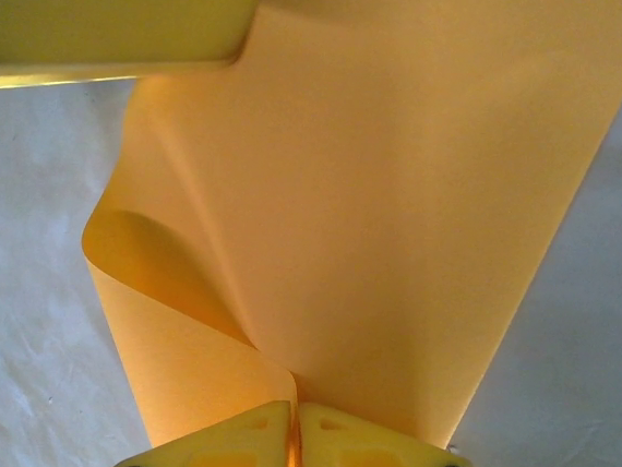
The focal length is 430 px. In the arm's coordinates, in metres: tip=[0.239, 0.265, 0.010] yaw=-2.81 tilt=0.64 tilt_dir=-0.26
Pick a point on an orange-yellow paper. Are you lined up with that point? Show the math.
Orange-yellow paper: at (331, 210)
Spot straight below the gripper: (299, 420)
Error right in the picture ≈ 0.008 m
Error up in the picture ≈ 0.046 m
Picture right, in the arm's axes = (cos(yaw), sin(yaw)) = (cos(-2.81), sin(-2.81)) = (-0.946, -0.326)
Picture up, in the arm's axes = (-sin(yaw), cos(yaw)) = (0.326, -0.946)
Move = error right × picture right + error up × picture up = 0.008 × (-0.946, -0.326) + 0.046 × (0.326, -0.946) = (0.007, -0.046) m
Target = tip + move = (0.239, 0.265) + (0.007, -0.046) = (0.246, 0.219) m
Distance to move = √(0.007² + (-0.046)²) = 0.047 m
Lined up (within 0.02 m)? 0.047 ≥ 0.02, so no
